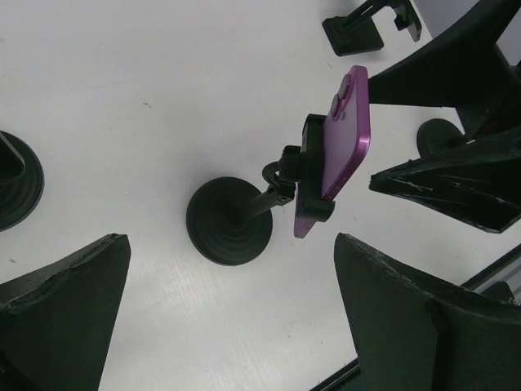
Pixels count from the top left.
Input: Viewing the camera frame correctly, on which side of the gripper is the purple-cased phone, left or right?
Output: Right
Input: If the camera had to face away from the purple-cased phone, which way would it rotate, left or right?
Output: Left
